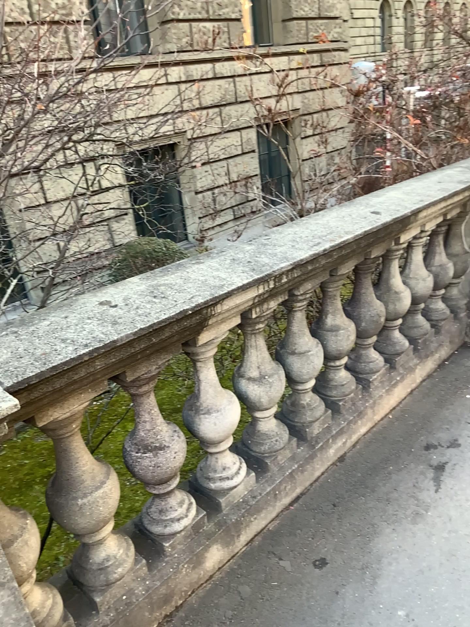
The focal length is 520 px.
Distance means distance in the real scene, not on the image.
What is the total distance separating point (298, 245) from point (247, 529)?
3.48 ft

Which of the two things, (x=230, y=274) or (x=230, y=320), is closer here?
(x=230, y=274)

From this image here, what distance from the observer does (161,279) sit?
1.55 meters

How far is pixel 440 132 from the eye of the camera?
3.95 m

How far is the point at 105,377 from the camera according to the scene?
52.9 inches

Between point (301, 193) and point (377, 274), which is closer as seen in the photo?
point (377, 274)

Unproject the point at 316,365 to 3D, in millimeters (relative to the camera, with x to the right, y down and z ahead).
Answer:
(333, 237, 2107)

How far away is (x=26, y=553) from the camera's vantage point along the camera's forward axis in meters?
1.33

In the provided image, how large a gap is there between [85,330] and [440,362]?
92.4 inches

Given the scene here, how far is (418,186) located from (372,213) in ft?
1.99

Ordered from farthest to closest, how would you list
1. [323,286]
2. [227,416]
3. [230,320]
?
[323,286] → [227,416] → [230,320]

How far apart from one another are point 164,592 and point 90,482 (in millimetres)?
525

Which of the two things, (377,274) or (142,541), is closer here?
(142,541)

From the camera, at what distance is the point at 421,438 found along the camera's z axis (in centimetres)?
241

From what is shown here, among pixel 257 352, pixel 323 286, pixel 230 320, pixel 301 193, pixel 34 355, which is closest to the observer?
pixel 34 355

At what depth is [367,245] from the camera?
212cm

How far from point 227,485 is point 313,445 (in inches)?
18.7

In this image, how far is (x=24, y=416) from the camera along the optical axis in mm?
1203

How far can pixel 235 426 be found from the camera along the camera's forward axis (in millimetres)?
2027

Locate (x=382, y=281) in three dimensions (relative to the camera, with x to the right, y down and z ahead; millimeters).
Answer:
(727, -123, 2543)

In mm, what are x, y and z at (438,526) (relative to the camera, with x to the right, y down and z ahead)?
(765, 823, 1937)

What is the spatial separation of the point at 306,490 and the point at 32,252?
1.44m

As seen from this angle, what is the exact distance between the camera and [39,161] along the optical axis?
1.63 m
